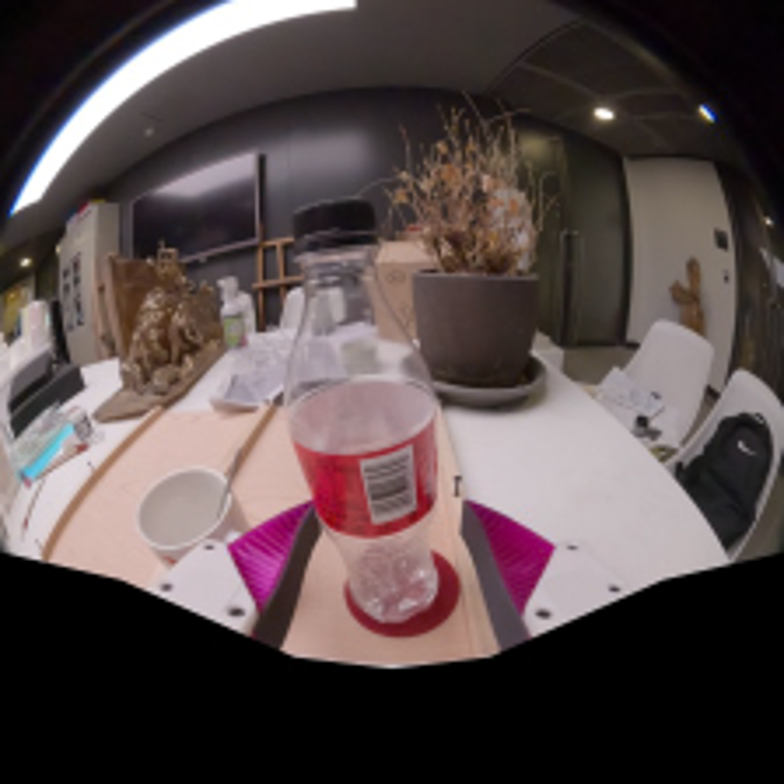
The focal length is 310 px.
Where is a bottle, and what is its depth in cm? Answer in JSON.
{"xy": [362, 400], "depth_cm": 10.4}
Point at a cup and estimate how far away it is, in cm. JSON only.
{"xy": [176, 512], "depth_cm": 19.7}
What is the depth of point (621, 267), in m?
2.676
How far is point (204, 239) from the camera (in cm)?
197.2
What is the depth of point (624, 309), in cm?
290.0
